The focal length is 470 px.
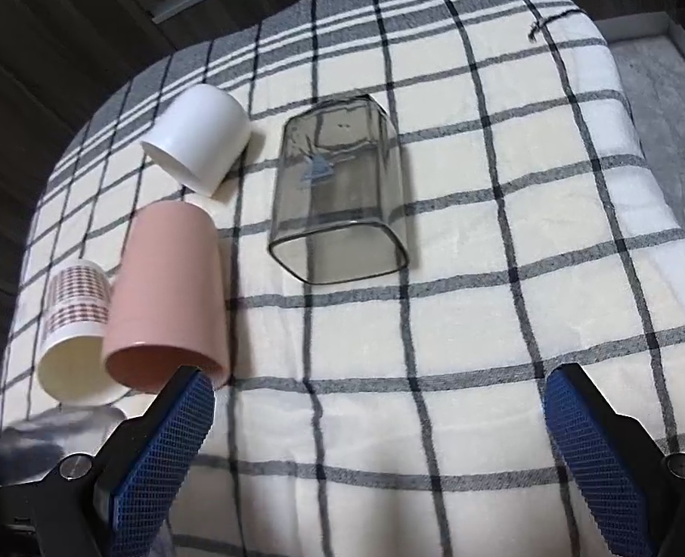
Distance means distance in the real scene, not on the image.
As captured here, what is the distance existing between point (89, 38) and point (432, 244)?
2.843ft

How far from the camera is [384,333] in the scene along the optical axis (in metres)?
0.24

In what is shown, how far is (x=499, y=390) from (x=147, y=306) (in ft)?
0.59

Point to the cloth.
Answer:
(447,330)

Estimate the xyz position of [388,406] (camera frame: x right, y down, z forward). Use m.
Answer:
(0.022, 0.065, 0.227)

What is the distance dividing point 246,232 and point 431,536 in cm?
21.9

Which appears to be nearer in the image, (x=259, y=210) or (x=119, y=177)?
(x=259, y=210)

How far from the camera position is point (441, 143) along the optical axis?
27.8 centimetres

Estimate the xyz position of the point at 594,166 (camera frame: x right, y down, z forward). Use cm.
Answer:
(14.3, -6.2, 23.1)

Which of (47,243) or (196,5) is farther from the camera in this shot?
(196,5)

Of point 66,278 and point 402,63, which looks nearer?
point 66,278

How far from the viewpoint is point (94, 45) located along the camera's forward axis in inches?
29.64

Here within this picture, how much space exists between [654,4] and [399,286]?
2.916 feet

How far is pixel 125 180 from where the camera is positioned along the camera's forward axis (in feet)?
1.31

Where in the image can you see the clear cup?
[62,432]

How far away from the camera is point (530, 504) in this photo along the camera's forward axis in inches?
7.09

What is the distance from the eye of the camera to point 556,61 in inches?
10.54

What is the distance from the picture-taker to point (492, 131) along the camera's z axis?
0.27 metres

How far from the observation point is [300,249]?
0.28 metres
